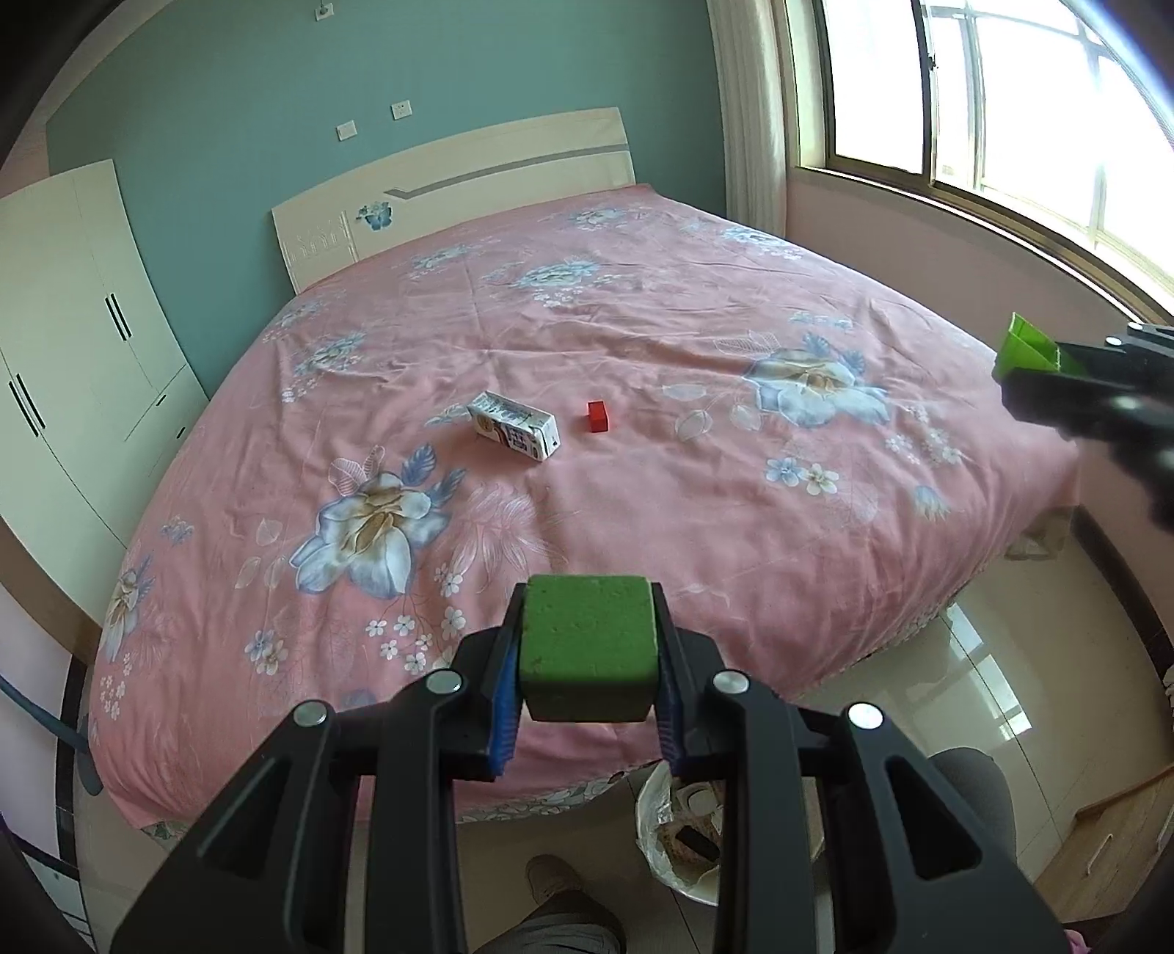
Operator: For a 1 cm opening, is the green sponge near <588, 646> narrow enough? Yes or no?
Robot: no
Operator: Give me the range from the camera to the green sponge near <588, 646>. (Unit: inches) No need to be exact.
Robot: 4 in
